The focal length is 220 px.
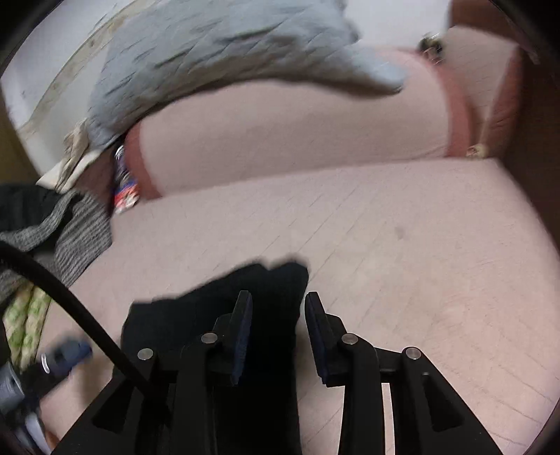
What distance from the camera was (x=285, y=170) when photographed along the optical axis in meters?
0.386

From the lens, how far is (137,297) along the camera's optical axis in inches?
10.29

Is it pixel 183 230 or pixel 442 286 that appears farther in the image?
pixel 183 230

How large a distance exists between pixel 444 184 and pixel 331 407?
0.361 meters

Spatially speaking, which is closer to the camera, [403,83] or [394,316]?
[394,316]

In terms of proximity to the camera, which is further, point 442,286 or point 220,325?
point 442,286

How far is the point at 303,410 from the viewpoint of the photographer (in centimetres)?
14.3

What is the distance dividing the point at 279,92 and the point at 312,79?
6.1 centimetres

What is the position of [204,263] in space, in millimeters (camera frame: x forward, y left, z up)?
(276, 97, -31)

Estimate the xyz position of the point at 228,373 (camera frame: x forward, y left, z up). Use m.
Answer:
(0.064, 0.017, -0.047)

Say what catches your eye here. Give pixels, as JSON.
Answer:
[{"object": "pants", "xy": [184, 320]}]

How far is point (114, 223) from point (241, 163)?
1.112 ft

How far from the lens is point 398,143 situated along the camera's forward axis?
324 millimetres

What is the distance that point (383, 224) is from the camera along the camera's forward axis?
0.824 feet

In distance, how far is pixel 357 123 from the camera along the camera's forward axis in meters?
0.312

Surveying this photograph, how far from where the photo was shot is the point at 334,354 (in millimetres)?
73

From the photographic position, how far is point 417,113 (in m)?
0.279

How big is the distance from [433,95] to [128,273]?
2.127 feet
